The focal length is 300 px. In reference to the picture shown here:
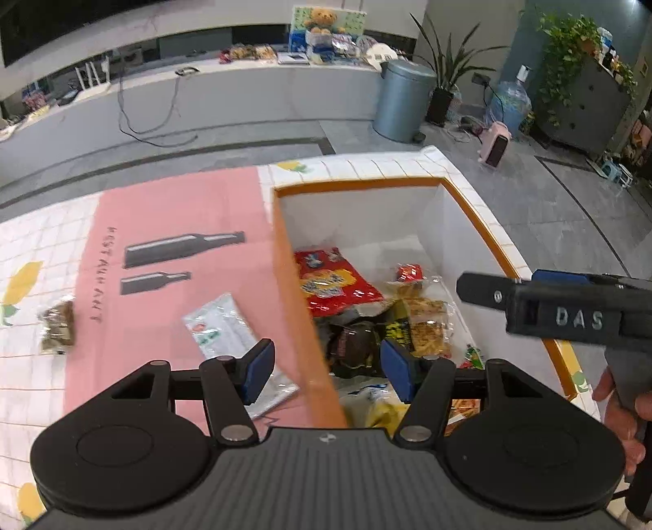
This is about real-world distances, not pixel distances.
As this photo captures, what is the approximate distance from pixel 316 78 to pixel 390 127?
442mm

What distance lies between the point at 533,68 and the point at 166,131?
2.557 meters

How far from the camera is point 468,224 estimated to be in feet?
1.058

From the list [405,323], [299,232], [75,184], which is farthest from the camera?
[75,184]

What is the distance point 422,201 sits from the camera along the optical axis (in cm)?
37.2

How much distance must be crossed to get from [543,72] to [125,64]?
2836mm

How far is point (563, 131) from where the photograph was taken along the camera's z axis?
1.758 m

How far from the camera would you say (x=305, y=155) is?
1.246m

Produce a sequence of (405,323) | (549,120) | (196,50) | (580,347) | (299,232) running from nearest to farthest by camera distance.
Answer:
(405,323)
(299,232)
(580,347)
(196,50)
(549,120)

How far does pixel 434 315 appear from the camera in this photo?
0.312m

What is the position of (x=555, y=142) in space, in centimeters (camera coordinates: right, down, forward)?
(206.6, -119.0, 200.3)

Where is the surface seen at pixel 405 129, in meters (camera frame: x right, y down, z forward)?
(0.389, -0.721, 1.372)

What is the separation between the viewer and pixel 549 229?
122.0 centimetres

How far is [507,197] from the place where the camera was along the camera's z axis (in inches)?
51.19

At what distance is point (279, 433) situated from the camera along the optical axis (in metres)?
0.061

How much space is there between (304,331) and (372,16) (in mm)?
1771

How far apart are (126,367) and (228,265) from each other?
17.9 cm

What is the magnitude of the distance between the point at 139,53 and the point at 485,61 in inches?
84.39

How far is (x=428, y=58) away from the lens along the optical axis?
1.458 metres

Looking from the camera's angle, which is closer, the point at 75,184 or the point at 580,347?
the point at 580,347

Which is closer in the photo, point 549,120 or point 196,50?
point 196,50

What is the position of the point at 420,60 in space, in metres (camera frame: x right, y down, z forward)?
(0.569, -1.303, 1.473)

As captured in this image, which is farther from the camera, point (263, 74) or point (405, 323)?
point (263, 74)
